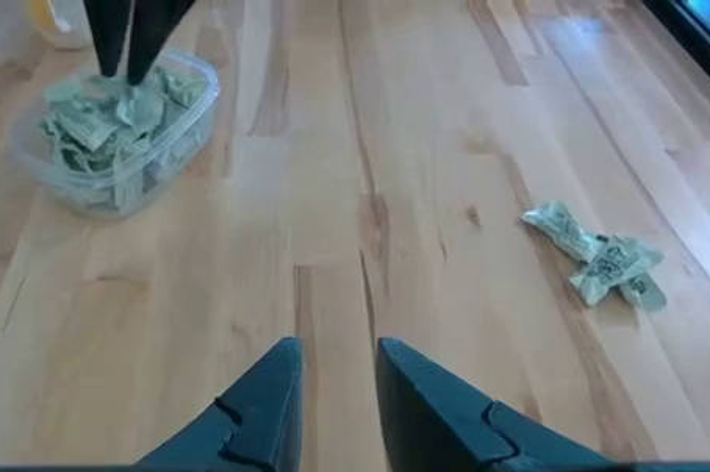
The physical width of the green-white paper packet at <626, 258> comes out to 25 mm.
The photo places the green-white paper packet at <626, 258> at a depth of 318 mm.
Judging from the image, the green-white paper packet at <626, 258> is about 51 mm long.
